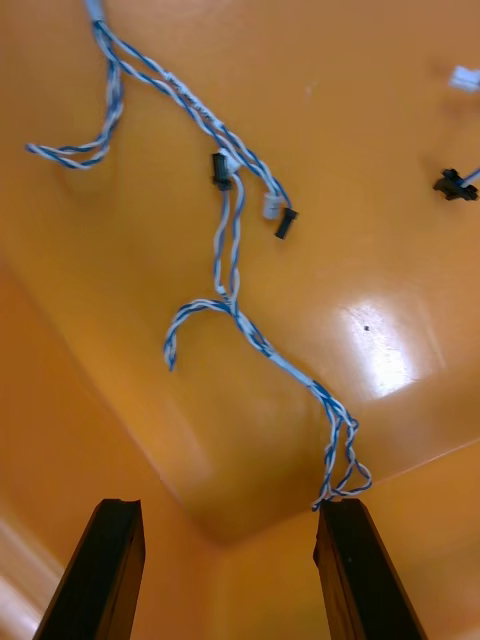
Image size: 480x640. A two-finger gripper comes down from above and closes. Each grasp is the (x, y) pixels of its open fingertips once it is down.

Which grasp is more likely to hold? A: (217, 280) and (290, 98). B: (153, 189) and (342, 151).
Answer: B

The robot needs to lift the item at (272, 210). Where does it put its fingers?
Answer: [[186, 139], [319, 234]]

